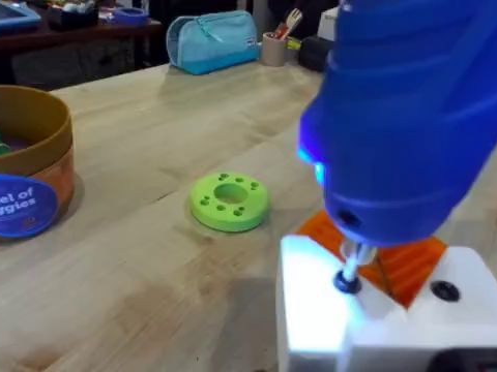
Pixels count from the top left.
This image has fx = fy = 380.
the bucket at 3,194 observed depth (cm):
31.4
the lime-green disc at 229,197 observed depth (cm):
44.5
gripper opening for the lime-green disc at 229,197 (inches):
3.4
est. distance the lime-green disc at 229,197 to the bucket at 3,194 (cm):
21.9
